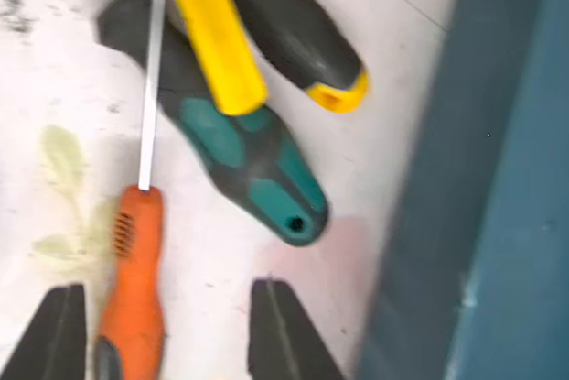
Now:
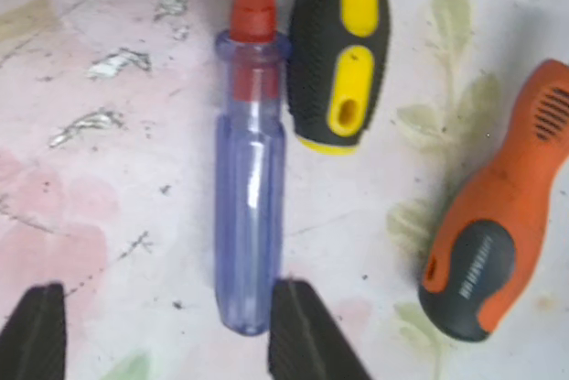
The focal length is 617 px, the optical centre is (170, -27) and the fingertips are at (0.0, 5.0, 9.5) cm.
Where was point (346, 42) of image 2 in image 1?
out of view
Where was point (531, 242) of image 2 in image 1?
[139, 348]
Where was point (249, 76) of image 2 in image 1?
out of view
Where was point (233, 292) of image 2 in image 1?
out of view
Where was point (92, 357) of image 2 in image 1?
out of view
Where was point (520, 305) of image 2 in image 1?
out of view
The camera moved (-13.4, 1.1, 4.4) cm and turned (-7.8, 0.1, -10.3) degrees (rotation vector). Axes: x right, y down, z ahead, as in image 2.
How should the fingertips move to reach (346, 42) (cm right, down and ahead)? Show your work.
In image 1: out of view, so can't triangulate
Depth by eye: about 15.9 cm
Right of the camera = (x - centre x) * depth / focal length = (346 - 170) * 15.9 / 617 = 4.5 cm
Down from the camera = (y - centre y) * depth / focal length = (42 - (-27)) * 15.9 / 617 = 1.8 cm
Offset = (right, down, depth) - fingertips = (4.5, 1.8, 15.9) - (0.0, 5.0, 9.5) = (4.5, -3.2, 6.4) cm
Would the fingertips close on that exact spot? no
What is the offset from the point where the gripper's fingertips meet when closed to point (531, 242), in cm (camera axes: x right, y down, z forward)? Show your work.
In image 1: (139, 348)
Lens distortion: small
With the camera's turn undone = (139, 348) rotated by (7.8, -0.1, 10.3) degrees = (85, 231)
Disparity in x = 85 - 531 = -446 px
Pixels from centre = 85 - 170 = -85 px
Depth = (focal length * move right - pixels from centre * move ahead) / disparity = (617 * (-13.4) - (-85) * 4.4) / (-446) = (-8267.8 - (-374)) / (-446) = -7893.8 / (-446) = 17.7 cm
Right of the camera: about 10.4 cm
Down from the camera: about 7.2 cm
Offset = (right, down, depth) - fingertips = (10.4, 7.2, 17.7) - (0.0, 5.0, 9.5) = (10.4, 2.2, 8.2) cm
Would the fingertips close on that exact spot? no
